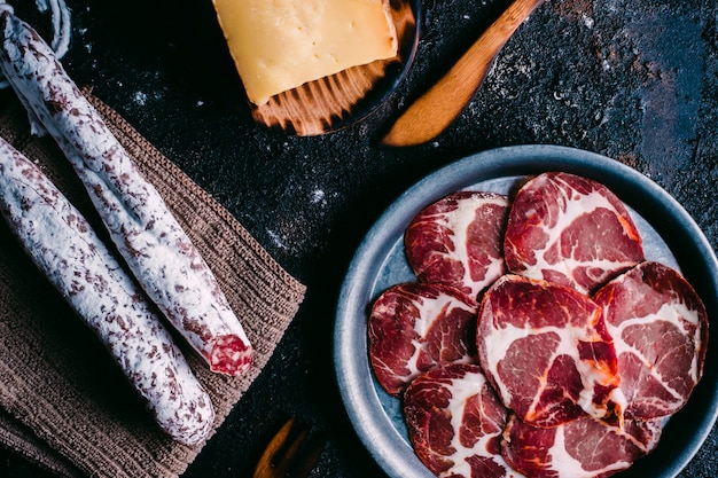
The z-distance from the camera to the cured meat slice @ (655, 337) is 566 mm.
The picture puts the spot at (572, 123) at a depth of 592 mm.
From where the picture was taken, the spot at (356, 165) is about 588 mm away.
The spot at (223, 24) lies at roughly 540 mm from the camera.
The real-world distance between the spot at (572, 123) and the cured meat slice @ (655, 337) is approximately 131 mm.
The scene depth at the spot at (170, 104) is 582 mm.
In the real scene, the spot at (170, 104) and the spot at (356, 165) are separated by 112 mm, point to point.
